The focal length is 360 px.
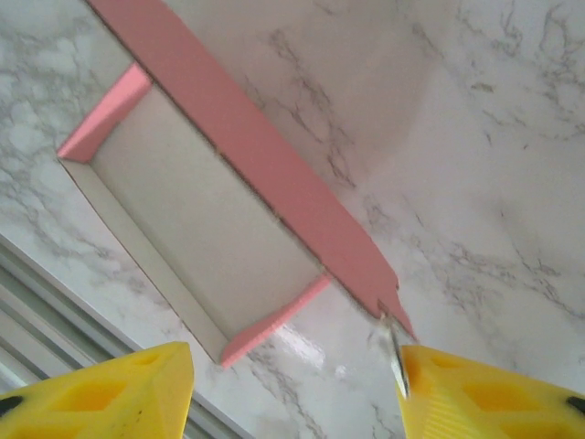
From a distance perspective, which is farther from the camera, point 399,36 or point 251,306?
point 251,306

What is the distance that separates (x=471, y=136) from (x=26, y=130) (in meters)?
0.346

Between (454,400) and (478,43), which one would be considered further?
(478,43)

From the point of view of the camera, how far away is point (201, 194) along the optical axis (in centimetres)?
27.6

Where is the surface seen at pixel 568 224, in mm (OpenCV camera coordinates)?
(184, 1, 237)

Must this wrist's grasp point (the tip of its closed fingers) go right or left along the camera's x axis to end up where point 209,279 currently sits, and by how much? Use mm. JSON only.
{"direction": "left", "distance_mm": 65}

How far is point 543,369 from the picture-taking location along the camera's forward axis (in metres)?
0.248

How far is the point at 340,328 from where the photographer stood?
26.8 centimetres

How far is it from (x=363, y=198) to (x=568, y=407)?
7.97 inches

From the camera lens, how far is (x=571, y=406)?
6.1 centimetres

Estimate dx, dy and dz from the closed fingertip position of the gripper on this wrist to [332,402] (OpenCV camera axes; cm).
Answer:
(3.0, 10.2, 18.1)

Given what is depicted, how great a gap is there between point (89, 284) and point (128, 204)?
79mm

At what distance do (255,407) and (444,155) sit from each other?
23.8cm

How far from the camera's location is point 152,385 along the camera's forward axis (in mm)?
70

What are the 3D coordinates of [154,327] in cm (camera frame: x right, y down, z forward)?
(-11.3, 8.6, 29.3)

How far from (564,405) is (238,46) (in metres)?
0.270

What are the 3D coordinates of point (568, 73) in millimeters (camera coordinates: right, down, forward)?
(178, -96, 230)

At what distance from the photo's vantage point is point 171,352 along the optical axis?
0.271ft

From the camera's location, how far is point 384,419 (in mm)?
269

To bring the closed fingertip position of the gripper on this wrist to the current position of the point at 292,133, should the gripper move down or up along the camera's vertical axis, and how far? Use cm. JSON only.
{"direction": "up", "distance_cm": 10.1}

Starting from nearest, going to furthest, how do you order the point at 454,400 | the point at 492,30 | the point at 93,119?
the point at 454,400, the point at 492,30, the point at 93,119

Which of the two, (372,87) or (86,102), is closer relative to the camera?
(372,87)

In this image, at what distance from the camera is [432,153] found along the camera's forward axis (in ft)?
0.811

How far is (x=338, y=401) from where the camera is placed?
274 mm

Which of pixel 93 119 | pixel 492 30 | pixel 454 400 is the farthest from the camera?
pixel 93 119

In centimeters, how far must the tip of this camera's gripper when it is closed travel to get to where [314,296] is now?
17.6
